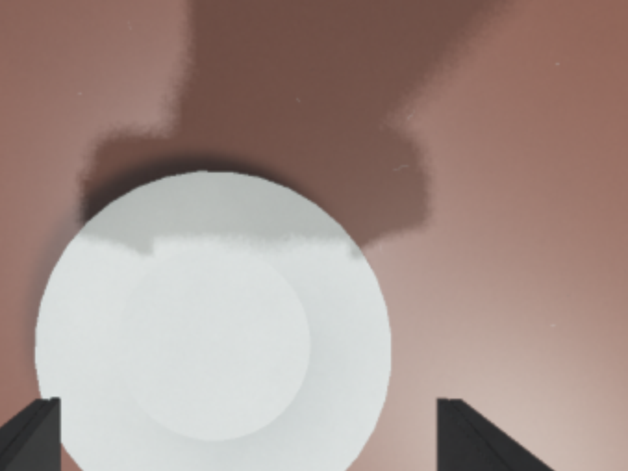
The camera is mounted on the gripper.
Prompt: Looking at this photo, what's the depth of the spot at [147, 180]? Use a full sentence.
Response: The range from the camera to the spot at [147, 180] is 31.1 centimetres.

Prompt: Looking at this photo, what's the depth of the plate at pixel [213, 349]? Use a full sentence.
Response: The range from the camera to the plate at pixel [213, 349] is 31.8 centimetres.

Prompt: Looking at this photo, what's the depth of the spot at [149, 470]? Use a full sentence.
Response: The range from the camera to the spot at [149, 470] is 31.2 centimetres.

